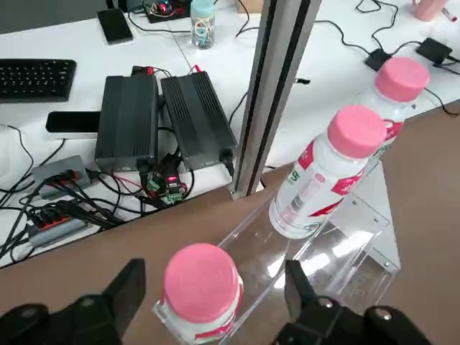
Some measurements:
[request] Left of the end effector or right of it, where's the bottle at <325, 172>?
[reply] Right.
[request] In the gripper's frame of reference, is the metal post up or down from the jaws' axis, and how much?
[reply] 17.5 centimetres up.
[request] Please tell me the depth of the bottle at <325, 172> as seen from the camera.
[reply] 22.6 centimetres.
[request] teleop check: sideways distance from claw to the metal post?
[reply] 5.7 centimetres right.
[request] How far do you have to raise or lower the gripper, in its own frame, to point straight at the bottle at <325, 172>?
[reply] 4.4 centimetres up.
